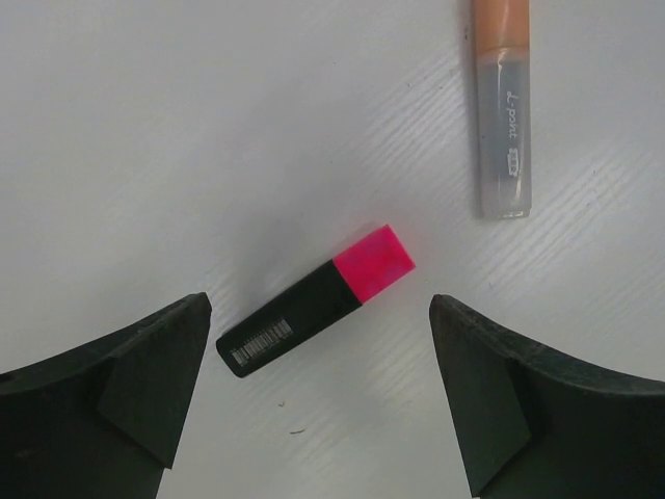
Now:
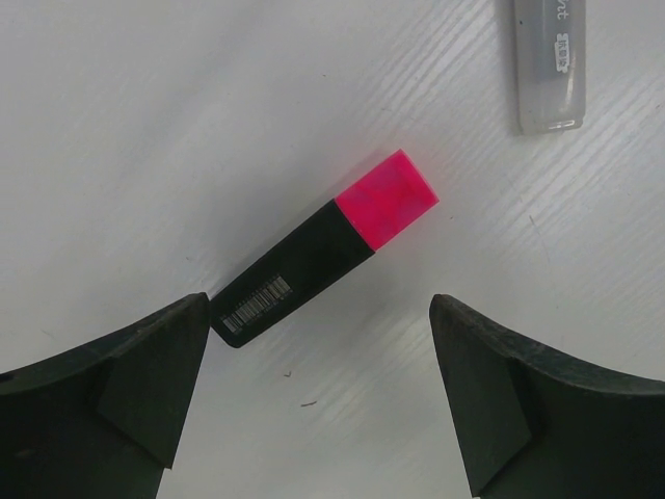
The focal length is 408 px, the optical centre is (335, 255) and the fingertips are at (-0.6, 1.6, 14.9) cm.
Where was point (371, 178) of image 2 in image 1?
[363, 244]
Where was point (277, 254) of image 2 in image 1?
[283, 300]
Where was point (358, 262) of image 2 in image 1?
[348, 312]
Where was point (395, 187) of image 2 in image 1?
[381, 253]
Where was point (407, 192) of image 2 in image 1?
[391, 258]
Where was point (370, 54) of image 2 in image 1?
[368, 149]
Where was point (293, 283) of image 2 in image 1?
[294, 325]
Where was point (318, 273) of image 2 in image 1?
[315, 318]
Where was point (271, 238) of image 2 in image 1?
[278, 287]
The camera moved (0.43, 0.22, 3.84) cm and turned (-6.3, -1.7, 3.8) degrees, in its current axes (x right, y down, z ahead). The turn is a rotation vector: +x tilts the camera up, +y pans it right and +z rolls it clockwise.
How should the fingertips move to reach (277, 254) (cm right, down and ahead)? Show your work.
In image 1: (283, 300)
Lens distortion: small
With the camera's turn undone = (283, 300) rotated by (6.3, 1.7, -3.8) degrees = (297, 258)
Shift in x = 297 − 277 = 20 px
Pixels from centre = 297 − 335 = -38 px
Depth = (focal length × move right − pixels from centre × move ahead) ÷ shift = (408 × 0.43 − (-38) × 3.84) ÷ 20 = (175.44 − (-145.92)) ÷ 20 = 321.36 ÷ 20 = 16.1 cm
Right of the camera = (x − centre x) × depth ÷ focal length = (277 − 335) × 16.1 ÷ 408 = -2.3 cm
Down from the camera = (y − centre y) × depth ÷ focal length = (254 − 255) × 16.1 ÷ 408 = 0.0 cm
Offset = (right, down, depth) − fingertips = (-2.3, 0.0, 16.1) − (-0.6, 1.6, 14.9) = (-1.7, -1.6, 1.2) cm
If I closed now, would that point be between the fingertips? no
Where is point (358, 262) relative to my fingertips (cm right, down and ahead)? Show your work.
In image 1: (348, 312)
Lens distortion: small
With the camera's turn undone = (348, 312) rotated by (6.3, 1.7, -3.8) degrees = (362, 265)
Shift in x = 362 − 358 = 4 px, too small to triangulate
Depth by eye ≈ 16.2 cm
Right of the camera = (x − centre x) × depth ÷ focal length = (358 − 335) × 16.2 ÷ 408 = 0.9 cm
Down from the camera = (y − centre y) × depth ÷ focal length = (262 − 255) × 16.2 ÷ 408 = 0.3 cm
Offset = (right, down, depth) − fingertips = (0.9, 0.3, 16.2) − (-0.6, 1.6, 14.9) = (1.5, -1.3, 1.3) cm
If I closed now, would that point be between the fingertips? no
